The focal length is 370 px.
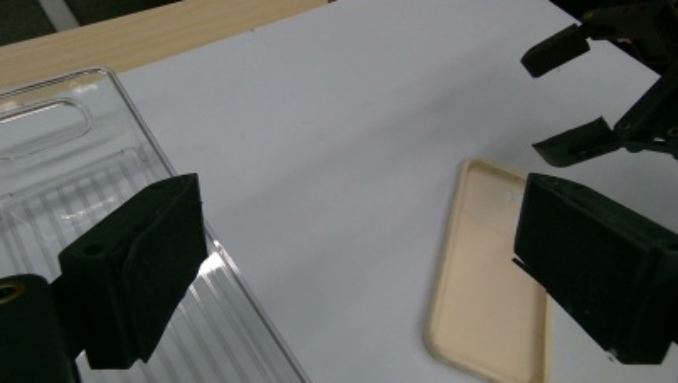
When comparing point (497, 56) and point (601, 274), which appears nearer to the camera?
point (601, 274)

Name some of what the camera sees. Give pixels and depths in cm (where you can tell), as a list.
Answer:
- clear tray (56, 182)
- beige case (488, 299): 25.5 cm

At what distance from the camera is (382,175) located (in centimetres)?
29.4

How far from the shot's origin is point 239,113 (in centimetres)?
30.2

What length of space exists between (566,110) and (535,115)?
0.04m

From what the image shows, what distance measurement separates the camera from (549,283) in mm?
84

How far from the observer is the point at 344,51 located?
36.5cm

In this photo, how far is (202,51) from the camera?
331mm

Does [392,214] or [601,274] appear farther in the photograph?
[392,214]

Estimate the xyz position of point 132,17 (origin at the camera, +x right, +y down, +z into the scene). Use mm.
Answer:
(-210, -177, 367)

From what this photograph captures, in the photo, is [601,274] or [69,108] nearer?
[601,274]

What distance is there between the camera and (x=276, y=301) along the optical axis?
22.9 cm

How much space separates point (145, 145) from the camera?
0.27m

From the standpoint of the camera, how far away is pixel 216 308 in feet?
0.72

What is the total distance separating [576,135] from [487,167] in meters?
0.10

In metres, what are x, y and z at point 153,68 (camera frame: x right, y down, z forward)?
(-0.159, -0.106, 0.311)

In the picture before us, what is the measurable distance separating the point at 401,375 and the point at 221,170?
0.607 feet

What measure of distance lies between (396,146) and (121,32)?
11.40 inches
